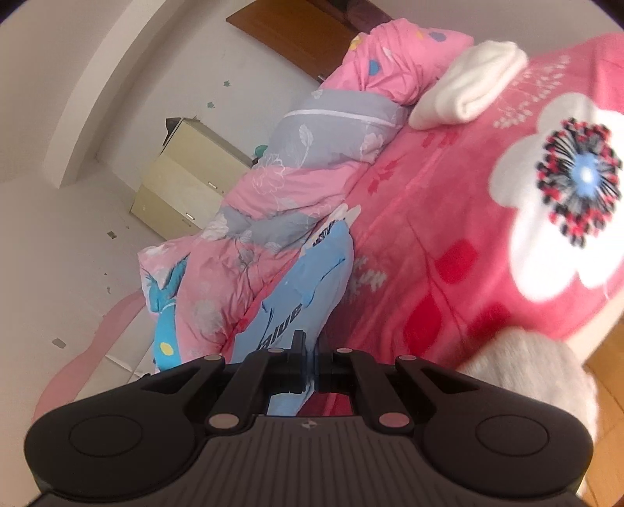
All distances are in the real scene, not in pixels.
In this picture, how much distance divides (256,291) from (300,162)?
397 millimetres

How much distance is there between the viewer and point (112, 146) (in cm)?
243.8

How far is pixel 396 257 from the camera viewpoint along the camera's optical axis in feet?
1.156

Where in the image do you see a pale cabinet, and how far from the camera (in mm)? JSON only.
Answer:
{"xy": [187, 187], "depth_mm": 2280}

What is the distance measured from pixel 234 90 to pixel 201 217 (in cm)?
125.5

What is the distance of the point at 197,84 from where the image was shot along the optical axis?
7.416 feet

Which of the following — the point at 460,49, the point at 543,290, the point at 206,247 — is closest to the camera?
the point at 543,290

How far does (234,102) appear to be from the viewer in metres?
2.372

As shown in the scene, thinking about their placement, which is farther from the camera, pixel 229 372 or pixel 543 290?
pixel 543 290

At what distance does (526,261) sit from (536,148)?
0.127m

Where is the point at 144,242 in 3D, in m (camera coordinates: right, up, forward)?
(-1.436, 0.229, 2.248)

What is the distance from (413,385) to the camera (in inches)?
2.88

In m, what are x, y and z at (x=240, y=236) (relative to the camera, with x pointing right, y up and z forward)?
(-0.204, 0.096, 0.841)

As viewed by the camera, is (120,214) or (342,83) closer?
(342,83)

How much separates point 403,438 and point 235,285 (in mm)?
813

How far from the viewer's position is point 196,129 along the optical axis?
7.040ft

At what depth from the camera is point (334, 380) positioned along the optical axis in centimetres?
9.5

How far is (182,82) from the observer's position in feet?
7.319

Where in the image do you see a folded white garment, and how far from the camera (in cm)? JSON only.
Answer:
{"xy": [468, 84], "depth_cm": 35.2}
